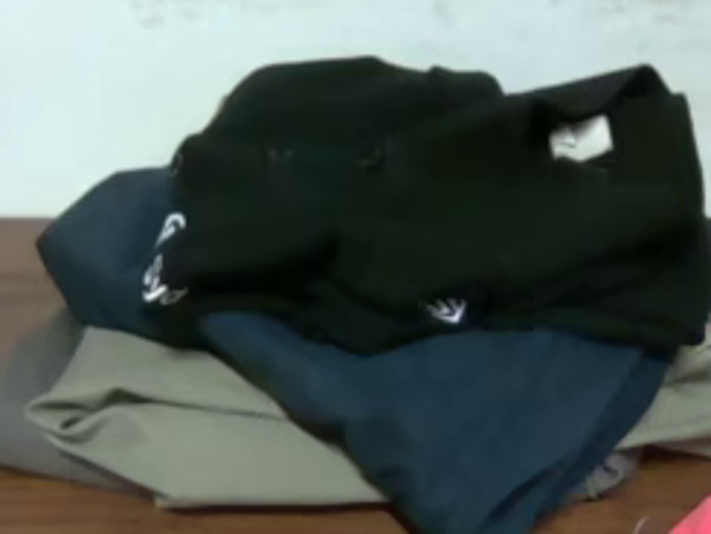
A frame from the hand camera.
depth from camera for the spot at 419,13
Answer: Approximately 56.8 cm.
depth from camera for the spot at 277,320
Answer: Approximately 38.2 cm.
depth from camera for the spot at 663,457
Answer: Approximately 38.5 cm.
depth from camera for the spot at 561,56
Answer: Approximately 56.6 cm.
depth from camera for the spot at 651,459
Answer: Approximately 38.4 cm.
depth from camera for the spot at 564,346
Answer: Approximately 34.8 cm.
